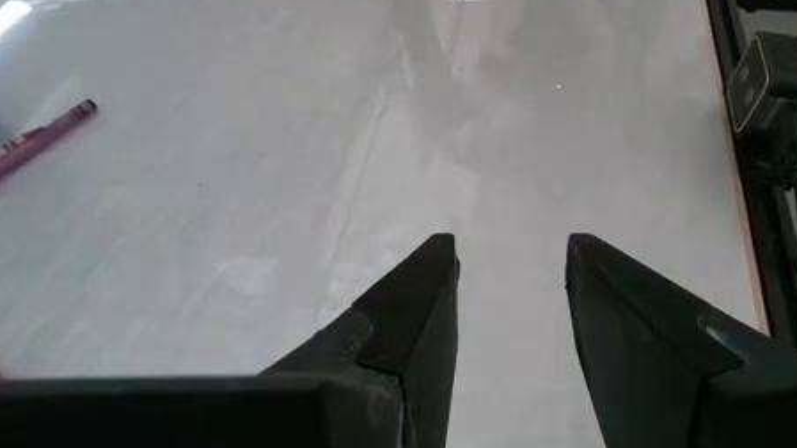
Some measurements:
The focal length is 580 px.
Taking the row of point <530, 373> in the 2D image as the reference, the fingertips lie above it.
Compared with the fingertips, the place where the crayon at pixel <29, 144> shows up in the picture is higher.
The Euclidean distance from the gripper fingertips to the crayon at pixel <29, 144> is 14 inches.
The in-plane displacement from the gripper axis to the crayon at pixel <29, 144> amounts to 10 inches to the left and 2 inches down.
